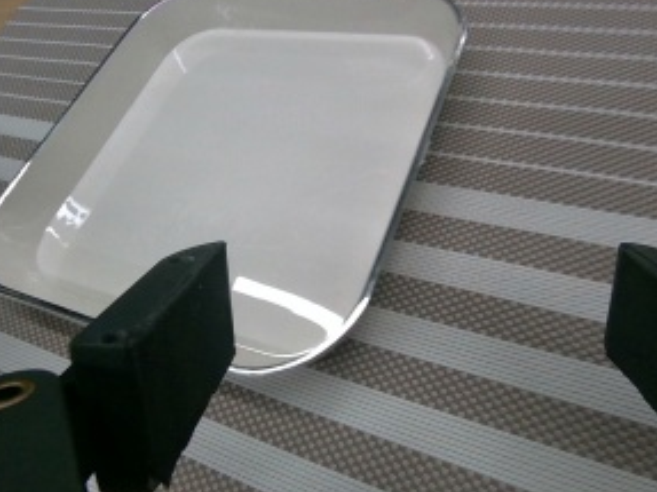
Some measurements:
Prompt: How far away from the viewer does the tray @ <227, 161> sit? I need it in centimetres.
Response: 19.6

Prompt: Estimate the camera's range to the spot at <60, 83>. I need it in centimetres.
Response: 26.0

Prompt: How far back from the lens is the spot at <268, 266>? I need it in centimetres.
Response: 16.6

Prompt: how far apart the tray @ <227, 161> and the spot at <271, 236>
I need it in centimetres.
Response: 4.3

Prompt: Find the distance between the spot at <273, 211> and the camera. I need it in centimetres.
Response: 17.7

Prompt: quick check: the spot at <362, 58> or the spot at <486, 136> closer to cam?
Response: spot at <486, 136>

